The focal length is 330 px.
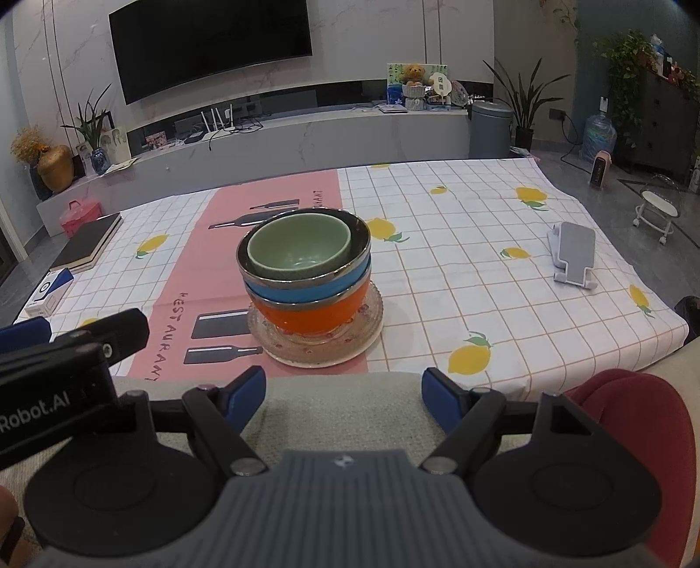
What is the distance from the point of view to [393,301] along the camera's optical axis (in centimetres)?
38.7

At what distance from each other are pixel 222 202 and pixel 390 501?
703mm

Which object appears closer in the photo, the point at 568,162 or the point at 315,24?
the point at 315,24

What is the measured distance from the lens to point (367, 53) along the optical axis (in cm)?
154.1

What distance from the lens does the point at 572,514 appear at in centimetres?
3.6

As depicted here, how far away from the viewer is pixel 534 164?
698 mm

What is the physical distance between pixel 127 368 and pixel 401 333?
1.106 feet

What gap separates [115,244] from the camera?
588mm

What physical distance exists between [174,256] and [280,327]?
0.323m

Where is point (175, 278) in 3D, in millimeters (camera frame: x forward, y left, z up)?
(463, 264, 24)

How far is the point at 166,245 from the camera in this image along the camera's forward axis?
1.787ft

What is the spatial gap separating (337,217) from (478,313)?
7.68 inches

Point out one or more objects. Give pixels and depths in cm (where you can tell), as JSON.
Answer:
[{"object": "red cushion", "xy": [635, 420]}, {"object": "grey phone stand", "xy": [573, 254], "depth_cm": 37.7}, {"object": "blue bowl", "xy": [307, 292], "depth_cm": 26.7}, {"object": "orange bowl", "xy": [315, 313], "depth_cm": 28.4}, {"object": "green bowl", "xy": [300, 245], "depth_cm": 29.8}, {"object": "clear glass plate", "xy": [306, 345]}]

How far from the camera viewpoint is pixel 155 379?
0.325 m

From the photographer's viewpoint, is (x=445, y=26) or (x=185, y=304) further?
(x=445, y=26)

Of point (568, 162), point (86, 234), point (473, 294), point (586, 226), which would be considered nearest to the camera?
point (473, 294)

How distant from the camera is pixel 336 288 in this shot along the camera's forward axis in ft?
0.892

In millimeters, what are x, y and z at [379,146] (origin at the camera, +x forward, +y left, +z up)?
(1718, -194, 835)
